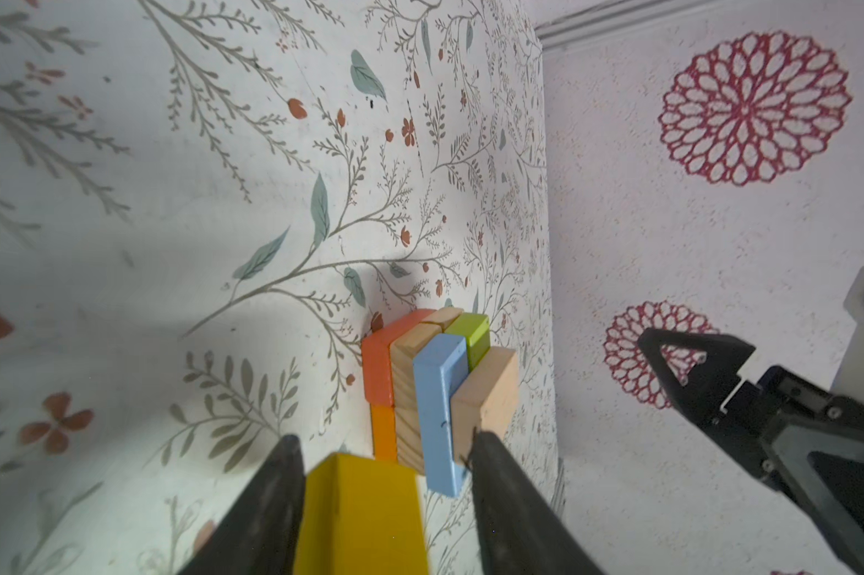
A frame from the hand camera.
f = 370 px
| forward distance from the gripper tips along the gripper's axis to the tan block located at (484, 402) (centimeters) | 4.8 |
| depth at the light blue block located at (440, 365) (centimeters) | 15.6 |
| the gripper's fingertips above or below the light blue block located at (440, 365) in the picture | below |
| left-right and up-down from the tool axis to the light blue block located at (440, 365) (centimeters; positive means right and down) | (2.1, 2.6) |
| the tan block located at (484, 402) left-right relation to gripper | right |
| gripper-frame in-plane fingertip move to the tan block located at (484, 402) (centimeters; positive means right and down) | (4.0, 3.8) |
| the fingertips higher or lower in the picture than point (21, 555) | higher |
